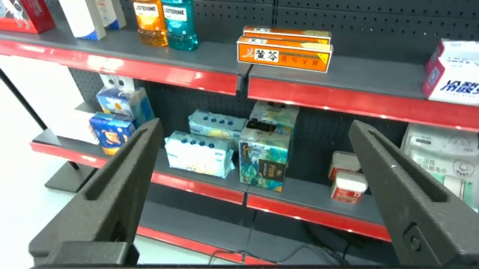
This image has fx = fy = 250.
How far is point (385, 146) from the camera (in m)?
0.11
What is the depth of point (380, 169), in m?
0.10
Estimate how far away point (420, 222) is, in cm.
7.6
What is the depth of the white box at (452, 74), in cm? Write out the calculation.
Actual size ≈ 7.0 cm
Opposite edges: (450, 101), (454, 58)
Apparent size = √((454 − 450)² + (101 − 58)²) = 43 px
Distance = focal length × actual size / apparent size = 250 × 7.0 / 43 = 40.7 cm
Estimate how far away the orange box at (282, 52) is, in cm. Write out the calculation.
Actual size ≈ 18.5 cm
Opposite edges: (237, 47), (330, 58)
Apparent size = √((330 − 237)² + (58 − 47)²) = 94 px
Distance = focal length × actual size / apparent size = 250 × 18.5 / 94 = 49.2 cm
